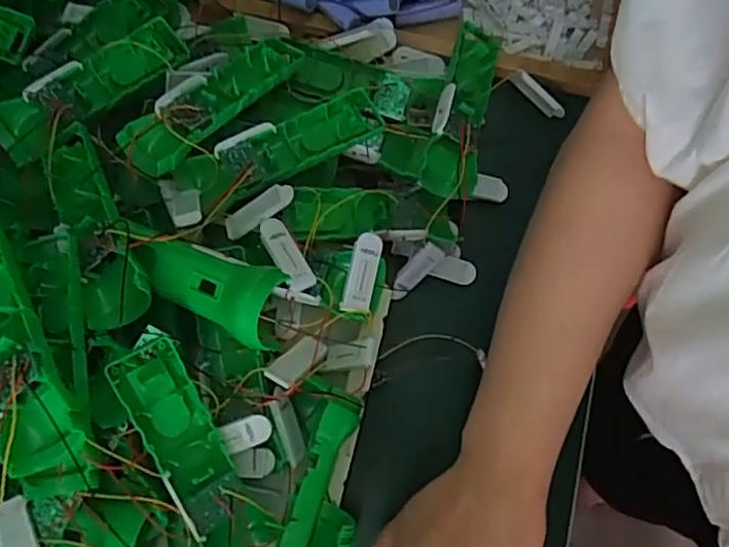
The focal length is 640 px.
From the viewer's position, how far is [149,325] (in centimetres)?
42.1

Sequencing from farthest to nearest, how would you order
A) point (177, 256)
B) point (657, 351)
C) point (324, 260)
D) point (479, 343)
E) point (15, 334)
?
point (479, 343) → point (324, 260) → point (177, 256) → point (15, 334) → point (657, 351)

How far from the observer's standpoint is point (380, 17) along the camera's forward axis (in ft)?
1.73

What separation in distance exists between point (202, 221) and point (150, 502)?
18.2 centimetres

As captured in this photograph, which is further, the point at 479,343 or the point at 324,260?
the point at 479,343

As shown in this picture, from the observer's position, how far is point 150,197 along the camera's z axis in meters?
0.46

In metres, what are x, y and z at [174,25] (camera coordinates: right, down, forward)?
(-0.153, -0.200, 0.513)

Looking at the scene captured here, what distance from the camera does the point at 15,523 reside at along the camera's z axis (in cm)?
37.6

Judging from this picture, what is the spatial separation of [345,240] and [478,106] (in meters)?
0.16

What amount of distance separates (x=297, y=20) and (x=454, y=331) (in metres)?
0.29

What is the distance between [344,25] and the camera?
21.09 inches

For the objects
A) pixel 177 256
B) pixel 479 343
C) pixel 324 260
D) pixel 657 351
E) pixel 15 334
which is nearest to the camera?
pixel 657 351

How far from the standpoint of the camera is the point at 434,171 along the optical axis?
1.654 ft

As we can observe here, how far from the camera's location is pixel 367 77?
0.52 metres

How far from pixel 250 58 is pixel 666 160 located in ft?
1.04

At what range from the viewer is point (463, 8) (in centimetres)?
55.7

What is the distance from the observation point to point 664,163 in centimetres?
28.6

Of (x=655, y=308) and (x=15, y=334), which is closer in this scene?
(x=655, y=308)

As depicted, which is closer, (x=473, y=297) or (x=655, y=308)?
(x=655, y=308)

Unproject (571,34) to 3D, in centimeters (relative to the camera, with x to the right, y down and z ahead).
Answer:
(17.9, -20.7, 55.1)

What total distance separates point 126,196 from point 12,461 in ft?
0.65

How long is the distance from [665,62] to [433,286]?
0.28 metres

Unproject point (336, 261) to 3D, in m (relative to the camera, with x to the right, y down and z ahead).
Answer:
(-0.020, -0.008, 0.456)
